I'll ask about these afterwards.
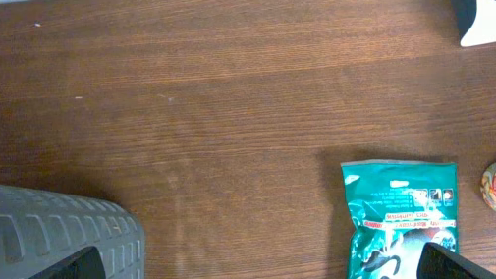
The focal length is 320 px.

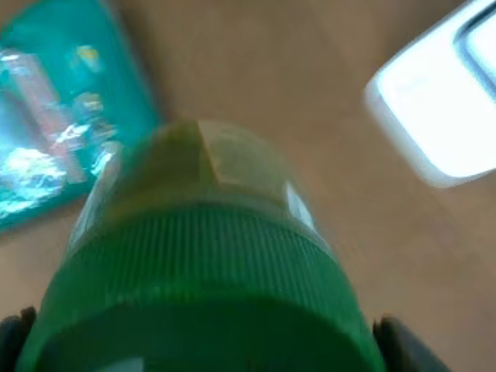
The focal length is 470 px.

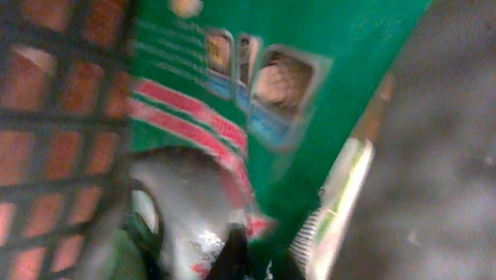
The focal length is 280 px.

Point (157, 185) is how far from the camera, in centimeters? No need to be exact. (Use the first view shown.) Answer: 41cm
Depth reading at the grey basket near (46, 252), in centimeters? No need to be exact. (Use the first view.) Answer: 20cm
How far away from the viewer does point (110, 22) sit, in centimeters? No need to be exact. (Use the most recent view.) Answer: 14cm
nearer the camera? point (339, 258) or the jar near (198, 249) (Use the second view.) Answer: the jar near (198, 249)
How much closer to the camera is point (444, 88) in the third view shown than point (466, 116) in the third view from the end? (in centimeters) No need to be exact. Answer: 25cm
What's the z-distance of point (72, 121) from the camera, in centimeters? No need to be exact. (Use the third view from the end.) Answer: 43cm
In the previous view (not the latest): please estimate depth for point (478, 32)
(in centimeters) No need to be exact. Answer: 29cm
